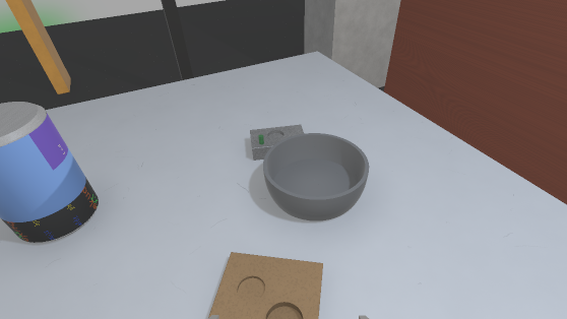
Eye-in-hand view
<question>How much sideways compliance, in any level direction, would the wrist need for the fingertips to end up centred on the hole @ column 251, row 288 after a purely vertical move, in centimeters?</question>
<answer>6.6</answer>
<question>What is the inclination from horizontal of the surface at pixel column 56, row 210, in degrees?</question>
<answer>90</answer>
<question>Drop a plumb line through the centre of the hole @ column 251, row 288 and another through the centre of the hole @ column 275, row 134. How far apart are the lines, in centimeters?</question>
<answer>19.9</answer>
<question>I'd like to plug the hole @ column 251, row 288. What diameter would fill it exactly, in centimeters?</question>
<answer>2.2</answer>
